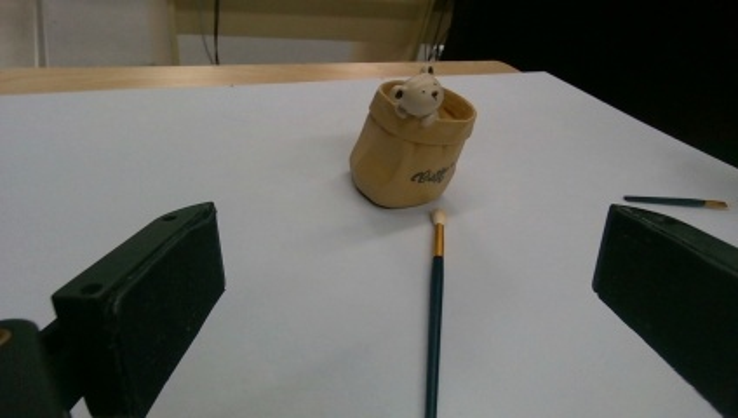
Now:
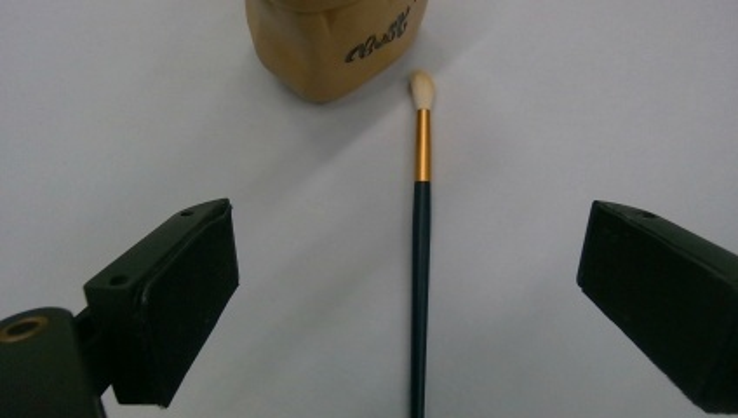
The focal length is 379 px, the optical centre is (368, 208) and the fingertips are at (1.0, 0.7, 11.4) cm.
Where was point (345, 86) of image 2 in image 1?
[402, 197]
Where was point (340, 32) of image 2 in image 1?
[416, 159]
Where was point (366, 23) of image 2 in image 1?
[429, 161]
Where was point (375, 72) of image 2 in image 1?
[416, 203]
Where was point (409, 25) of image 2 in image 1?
[445, 179]
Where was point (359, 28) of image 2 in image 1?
[425, 162]
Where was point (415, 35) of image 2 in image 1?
[442, 192]
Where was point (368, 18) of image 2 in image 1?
[431, 158]
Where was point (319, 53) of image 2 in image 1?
[401, 166]
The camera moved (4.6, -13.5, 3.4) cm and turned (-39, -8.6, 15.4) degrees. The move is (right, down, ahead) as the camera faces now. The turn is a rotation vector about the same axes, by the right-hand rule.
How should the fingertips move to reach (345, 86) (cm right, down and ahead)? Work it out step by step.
Same point in image 1: (402, 197)
Lens distortion: small
With the camera's turn undone = (402, 197) rotated by (39, 8.6, -15.4) degrees = (434, -143)
Parallax in y = -143 - 86 = -229 px
Pixels from centre = -143 - 208 = -351 px
Depth = (focal length * move down - pixels from centre * move ahead) / parallax = (379 * (-13.5) - (-351) * 3.4) / (-229) = (-5116.5 - (-1193.4)) / (-229) = -3923.1 / (-229) = 17.1 cm
Right of the camera = (x - centre x) * depth / focal length = (345 - 368) * 17.1 / 379 = -1.0 cm
Down from the camera = (y - centre y) * depth / focal length = (86 - 208) * 17.1 / 379 = -5.5 cm
Offset = (right, down, depth) - fingertips = (-1.0, -5.5, 17.1) - (1.0, 0.7, 11.4) = (-2.0, -6.2, 5.7) cm
Between the fingers? no
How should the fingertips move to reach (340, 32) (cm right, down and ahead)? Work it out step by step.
Same point in image 1: (416, 159)
Lens distortion: small
With the camera's turn undone = (416, 159) rotated by (39, 8.6, -15.4) degrees = (444, -227)
Parallax in y = -227 - 32 = -259 px
Pixels from centre = -227 - 208 = -435 px
Depth = (focal length * move down - pixels from centre * move ahead) / parallax = (379 * (-13.5) - (-435) * 3.4) / (-259) = (-5116.5 - (-1479)) / (-259) = -3637.5 / (-259) = 14.0 cm
Right of the camera = (x - centre x) * depth / focal length = (340 - 368) * 14.0 / 379 = -1.0 cm
Down from the camera = (y - centre y) * depth / focal length = (32 - 208) * 14.0 / 379 = -6.5 cm
Offset = (right, down, depth) - fingertips = (-1.0, -6.5, 14.0) - (1.0, 0.7, 11.4) = (-2.0, -7.2, 2.6) cm
Between the fingers? no
